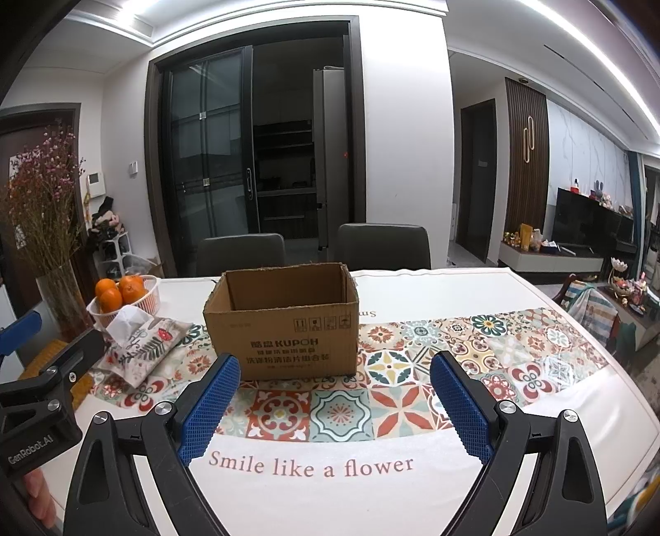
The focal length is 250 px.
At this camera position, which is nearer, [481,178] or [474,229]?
[481,178]

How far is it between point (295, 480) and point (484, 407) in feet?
0.953

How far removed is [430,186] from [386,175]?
30.0 cm

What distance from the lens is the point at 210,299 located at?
37.0 cm

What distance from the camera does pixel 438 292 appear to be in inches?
26.86

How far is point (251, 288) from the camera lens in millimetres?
482

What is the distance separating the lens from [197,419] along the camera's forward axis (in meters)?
0.070

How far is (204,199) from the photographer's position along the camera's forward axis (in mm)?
1601

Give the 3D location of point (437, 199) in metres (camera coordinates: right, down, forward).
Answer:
(0.688, -0.559, 1.518)

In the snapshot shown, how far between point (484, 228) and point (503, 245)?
0.560m

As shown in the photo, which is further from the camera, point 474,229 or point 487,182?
point 474,229

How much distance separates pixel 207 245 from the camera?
0.891 meters

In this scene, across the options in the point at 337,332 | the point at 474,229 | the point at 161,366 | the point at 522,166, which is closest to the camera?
the point at 337,332

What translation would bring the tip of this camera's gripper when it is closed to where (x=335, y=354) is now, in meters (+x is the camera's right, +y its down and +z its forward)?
(0.001, 0.075, 0.264)

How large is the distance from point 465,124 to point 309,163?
2.386 m

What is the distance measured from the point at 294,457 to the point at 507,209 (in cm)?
297.3

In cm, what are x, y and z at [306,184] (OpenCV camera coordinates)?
(-38.2, -139.5, 338.3)

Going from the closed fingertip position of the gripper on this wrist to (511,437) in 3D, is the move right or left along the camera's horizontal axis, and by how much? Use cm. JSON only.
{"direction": "right", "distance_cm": 5.3}

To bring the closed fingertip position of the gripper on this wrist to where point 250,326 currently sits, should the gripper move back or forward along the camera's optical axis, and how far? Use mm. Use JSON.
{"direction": "forward", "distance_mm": 223}

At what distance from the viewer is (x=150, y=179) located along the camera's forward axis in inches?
54.80

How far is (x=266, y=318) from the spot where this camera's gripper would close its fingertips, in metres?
0.239

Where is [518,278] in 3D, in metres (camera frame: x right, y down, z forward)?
(0.667, -0.019, 0.744)

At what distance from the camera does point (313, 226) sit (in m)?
3.519

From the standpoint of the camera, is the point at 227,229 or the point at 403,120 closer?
the point at 403,120

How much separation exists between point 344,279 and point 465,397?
0.395 metres

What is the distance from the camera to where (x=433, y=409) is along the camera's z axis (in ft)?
1.114

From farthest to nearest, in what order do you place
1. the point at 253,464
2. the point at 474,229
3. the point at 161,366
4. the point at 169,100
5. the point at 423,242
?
1. the point at 474,229
2. the point at 169,100
3. the point at 423,242
4. the point at 161,366
5. the point at 253,464
